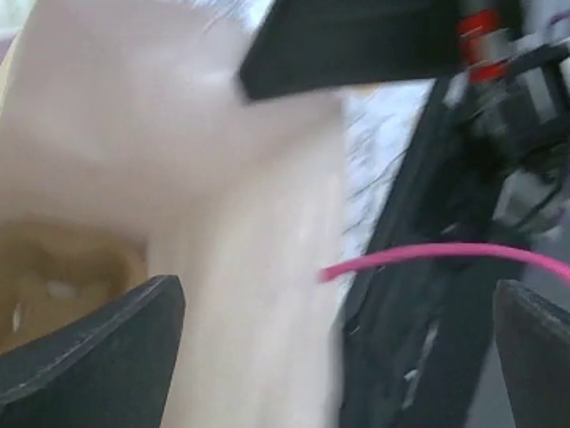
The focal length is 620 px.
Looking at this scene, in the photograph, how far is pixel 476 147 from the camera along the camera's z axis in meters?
0.533

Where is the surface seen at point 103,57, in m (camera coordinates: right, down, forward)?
(-0.065, -0.056, 0.229)

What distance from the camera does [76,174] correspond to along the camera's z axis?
0.298 m

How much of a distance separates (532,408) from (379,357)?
38.3 cm

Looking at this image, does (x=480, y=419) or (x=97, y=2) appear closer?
(x=97, y=2)

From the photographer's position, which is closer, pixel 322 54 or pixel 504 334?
pixel 504 334

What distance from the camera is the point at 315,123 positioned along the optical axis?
0.779ft

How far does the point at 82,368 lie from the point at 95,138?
0.616 feet

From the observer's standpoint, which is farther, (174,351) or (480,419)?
(480,419)

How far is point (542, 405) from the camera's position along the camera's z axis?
111 millimetres

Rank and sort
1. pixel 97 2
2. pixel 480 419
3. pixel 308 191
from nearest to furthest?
pixel 97 2, pixel 308 191, pixel 480 419

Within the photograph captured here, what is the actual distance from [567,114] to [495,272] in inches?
6.73

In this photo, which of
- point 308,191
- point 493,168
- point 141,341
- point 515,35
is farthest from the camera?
point 493,168

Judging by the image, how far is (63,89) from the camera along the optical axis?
241 mm

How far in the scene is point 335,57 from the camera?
207mm

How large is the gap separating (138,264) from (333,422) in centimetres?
20.7

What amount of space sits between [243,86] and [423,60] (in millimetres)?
66

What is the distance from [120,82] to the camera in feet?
0.788

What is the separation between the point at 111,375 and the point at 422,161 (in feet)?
1.519

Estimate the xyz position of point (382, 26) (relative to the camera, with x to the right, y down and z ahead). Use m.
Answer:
(0.031, -0.060, 0.196)

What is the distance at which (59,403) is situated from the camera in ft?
0.295

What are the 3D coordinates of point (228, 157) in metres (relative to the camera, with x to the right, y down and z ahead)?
(-0.024, -0.024, 0.267)

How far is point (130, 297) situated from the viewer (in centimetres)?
12.8
